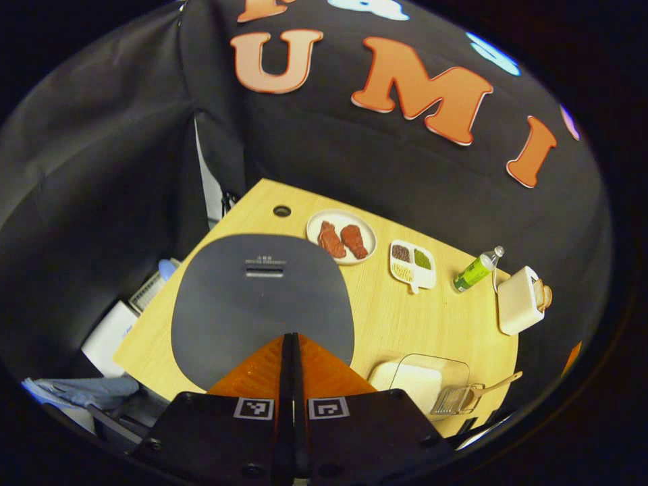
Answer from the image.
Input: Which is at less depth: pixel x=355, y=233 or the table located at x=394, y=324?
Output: the table located at x=394, y=324
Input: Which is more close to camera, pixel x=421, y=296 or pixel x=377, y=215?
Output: pixel x=421, y=296
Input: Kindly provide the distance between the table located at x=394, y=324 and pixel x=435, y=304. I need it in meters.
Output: approx. 0.157 m
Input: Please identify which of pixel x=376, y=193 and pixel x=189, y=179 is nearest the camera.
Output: pixel x=376, y=193
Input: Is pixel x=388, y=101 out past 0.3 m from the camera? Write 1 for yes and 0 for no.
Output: 1
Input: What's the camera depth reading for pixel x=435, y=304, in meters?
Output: approx. 0.522 m
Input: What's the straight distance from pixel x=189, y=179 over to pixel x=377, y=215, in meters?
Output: approx. 0.939 m
